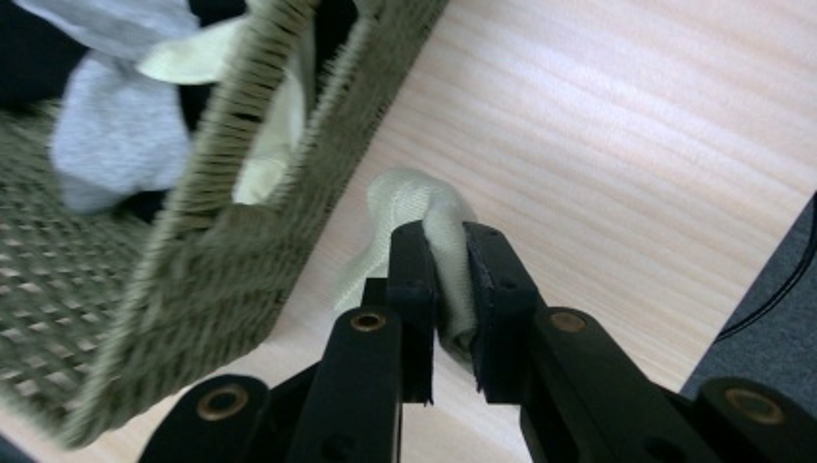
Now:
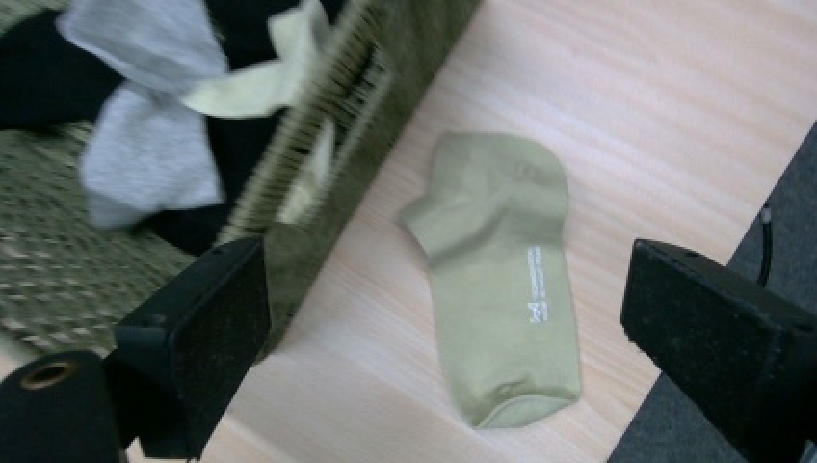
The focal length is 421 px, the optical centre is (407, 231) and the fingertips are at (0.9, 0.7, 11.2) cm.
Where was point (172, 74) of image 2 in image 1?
[136, 39]
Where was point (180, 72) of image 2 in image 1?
[145, 36]
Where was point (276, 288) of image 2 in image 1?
[249, 276]
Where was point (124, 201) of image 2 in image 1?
[97, 183]
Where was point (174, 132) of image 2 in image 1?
[145, 105]
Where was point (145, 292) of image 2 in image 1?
[124, 280]
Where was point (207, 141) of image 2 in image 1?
[180, 114]
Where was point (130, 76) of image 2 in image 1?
[88, 43]
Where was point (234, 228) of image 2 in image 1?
[170, 213]
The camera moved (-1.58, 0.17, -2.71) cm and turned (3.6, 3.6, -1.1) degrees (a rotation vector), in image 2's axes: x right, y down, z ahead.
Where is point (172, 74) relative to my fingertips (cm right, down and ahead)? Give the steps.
Same point in image 1: (136, 39)
Lens distortion: small
Corrected for the turn = (136, 39) rotated by (-3.6, -3.6, 1.1) degrees = (109, 57)
Shift in x = 109 - 172 = -63 px
Pixels from centre = 109 - 407 = -298 px
Depth = (focal length * move right - pixels from centre * move ahead) / shift = (421 * (-1.58) - (-298) * (-2.71)) / (-63) = (-665.18 - 807.58) / (-63) = -1472.76 / (-63) = 23.4 cm
Right of the camera: about -13.3 cm
Down from the camera: about -8.8 cm
From the fingertips = (right, down, depth) - fingertips = (-13.3, -8.8, 23.4) - (0.9, 0.7, 11.2) = (-14.2, -9.5, 12.2) cm
Between the fingers? no
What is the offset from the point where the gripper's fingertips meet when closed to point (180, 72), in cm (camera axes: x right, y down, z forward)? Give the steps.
Same point in image 1: (145, 36)
Lens distortion: small
Corrected for the turn = (145, 36) rotated by (-3.6, -3.6, 1.1) degrees = (118, 55)
Shift in x = 118 - 180 = -62 px
Pixels from centre = 118 - 407 = -289 px
Depth = (focal length * move right - pixels from centre * move ahead) / shift = (421 * (-1.58) - (-289) * (-2.71)) / (-62) = (-665.18 - 783.19) / (-62) = -1448.37 / (-62) = 23.4 cm
Right of the camera: about -12.8 cm
Down from the camera: about -8.9 cm
From the fingertips = (right, down, depth) - fingertips = (-12.8, -8.9, 23.4) - (0.9, 0.7, 11.2) = (-13.7, -9.6, 12.2) cm
Between the fingers? no
